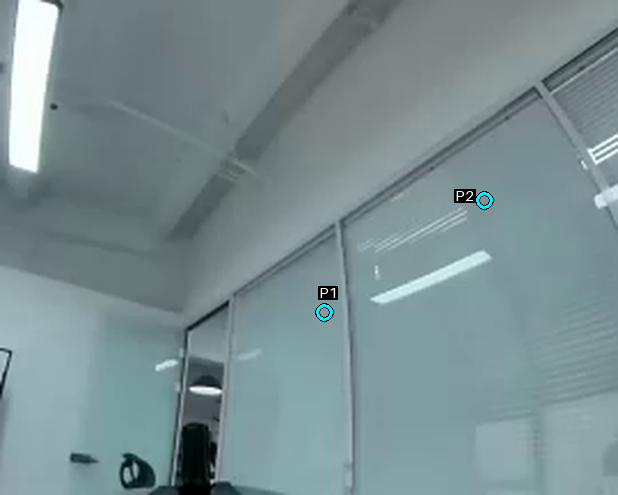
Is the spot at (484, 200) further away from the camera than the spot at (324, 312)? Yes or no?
no
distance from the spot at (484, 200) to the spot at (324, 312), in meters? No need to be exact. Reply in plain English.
It's about 0.9 meters.
